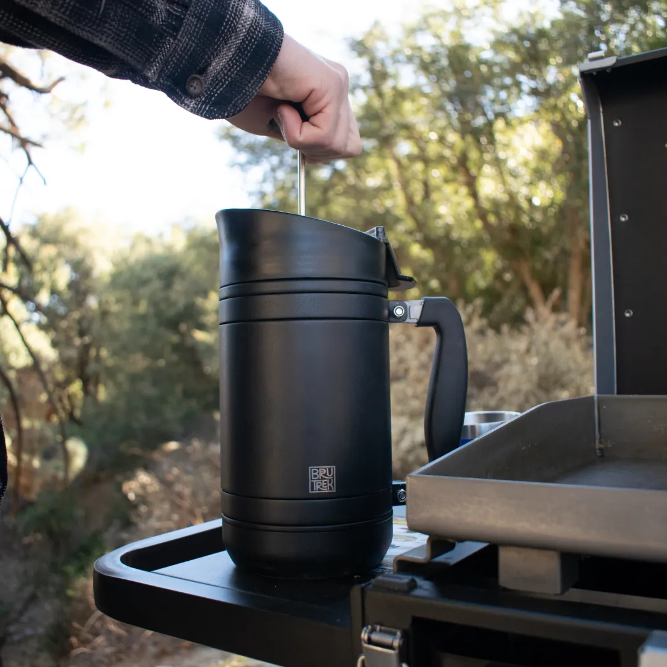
Operator: From this vantage point, how far off is the black french press at (x=318, y=390)?
Robot: 26.7 inches.
Operator: From this vantage point, how far off is the metal cup at (x=483, y=423)?
Robot: 31.7 inches.
Operator: From this vantage point, how far off is the black handle at (x=444, y=377)?
Robot: 28.9 inches.
